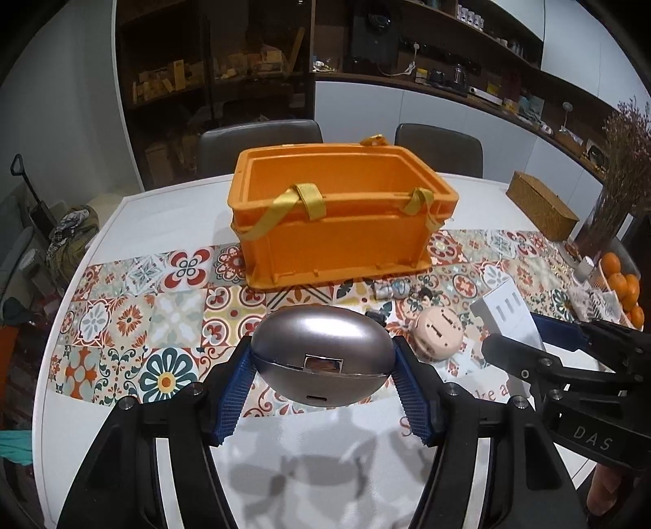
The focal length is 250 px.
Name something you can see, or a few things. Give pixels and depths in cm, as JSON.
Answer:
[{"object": "orange crate", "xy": [338, 216], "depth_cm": 27.9}, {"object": "hub", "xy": [509, 315], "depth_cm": 12.6}, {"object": "grey egg-shaped case", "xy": [322, 358], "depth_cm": 9.2}]

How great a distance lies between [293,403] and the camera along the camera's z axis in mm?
251

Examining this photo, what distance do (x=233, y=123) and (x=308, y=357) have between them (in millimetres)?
1218

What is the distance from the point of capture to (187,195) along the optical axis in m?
0.54

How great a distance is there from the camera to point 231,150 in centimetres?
61.7

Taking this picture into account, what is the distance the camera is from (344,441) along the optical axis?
0.22 metres

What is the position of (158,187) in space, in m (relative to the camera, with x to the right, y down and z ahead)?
(-0.857, -0.464, 1.040)

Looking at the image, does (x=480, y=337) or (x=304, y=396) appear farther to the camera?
(x=480, y=337)

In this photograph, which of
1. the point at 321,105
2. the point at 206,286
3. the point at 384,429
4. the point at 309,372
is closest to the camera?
the point at 309,372

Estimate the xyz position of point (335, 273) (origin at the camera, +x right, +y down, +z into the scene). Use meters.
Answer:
(0.019, -0.005, 0.360)

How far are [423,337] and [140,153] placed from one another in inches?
52.06

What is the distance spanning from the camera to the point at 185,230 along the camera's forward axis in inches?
17.48

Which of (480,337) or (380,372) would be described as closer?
(380,372)

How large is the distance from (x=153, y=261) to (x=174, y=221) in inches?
4.83

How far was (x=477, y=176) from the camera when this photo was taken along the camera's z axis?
2.373 ft

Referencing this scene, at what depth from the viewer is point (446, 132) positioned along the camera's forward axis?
64.5 cm

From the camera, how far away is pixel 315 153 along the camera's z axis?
1.255ft

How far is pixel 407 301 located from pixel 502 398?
204mm
